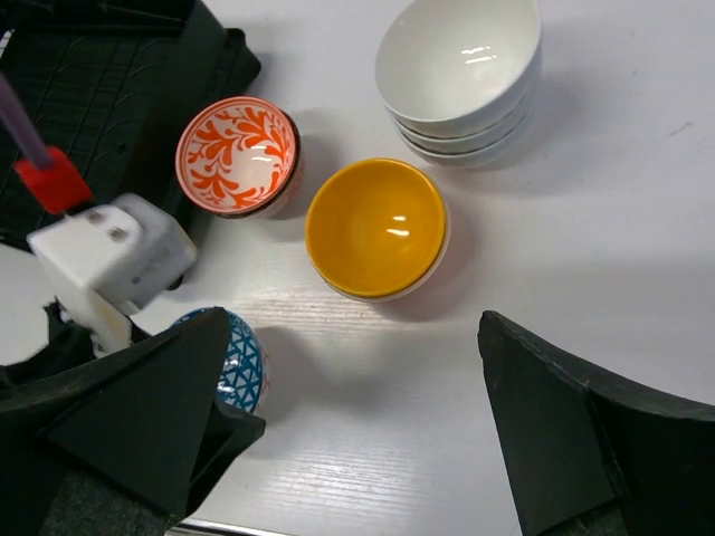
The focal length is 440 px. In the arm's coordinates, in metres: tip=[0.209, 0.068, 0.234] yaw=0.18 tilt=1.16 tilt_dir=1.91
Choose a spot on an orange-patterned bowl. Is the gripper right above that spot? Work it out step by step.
Orange-patterned bowl: at (237, 154)
Spot straight below the gripper: (456, 357)
Gap right in the image ≈ -0.204 m
Gap up in the image ≈ 0.200 m
Image right, in the arm's axes = (cos(yaw), sin(yaw)) = (cos(0.18), sin(0.18)) = (0.984, 0.179)
Image up, in the arm's axes = (-sin(yaw), cos(yaw)) = (-0.179, 0.984)
Move = gap right * image right + gap up * image up = -0.204 * (0.984, 0.179) + 0.200 * (-0.179, 0.984) = (-0.237, 0.160) m
New position = tip + move = (0.209, 0.068) + (-0.237, 0.160) = (-0.028, 0.228) m
Length of the move = sqrt((-0.237)^2 + 0.160^2) = 0.286 m
Lined up (within 0.02 m)? 0.286 >= 0.02, so no
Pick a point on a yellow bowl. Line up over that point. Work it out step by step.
Yellow bowl: at (378, 229)
Spot straight below the gripper: (456, 357)
Gap right in the image ≈ -0.057 m
Gap up in the image ≈ 0.106 m
Image right, in the arm's axes = (cos(yaw), sin(yaw)) = (cos(0.18), sin(0.18)) = (0.984, 0.179)
Image up, in the arm's axes = (-sin(yaw), cos(yaw)) = (-0.179, 0.984)
Move = gap right * image right + gap up * image up = -0.057 * (0.984, 0.179) + 0.106 * (-0.179, 0.984) = (-0.075, 0.094) m
New position = tip + move = (0.209, 0.068) + (-0.075, 0.094) = (0.134, 0.162) m
Length of the move = sqrt((-0.075)^2 + 0.094^2) = 0.120 m
Lined up before the move (within 0.02 m)? 0.120 >= 0.02, so no
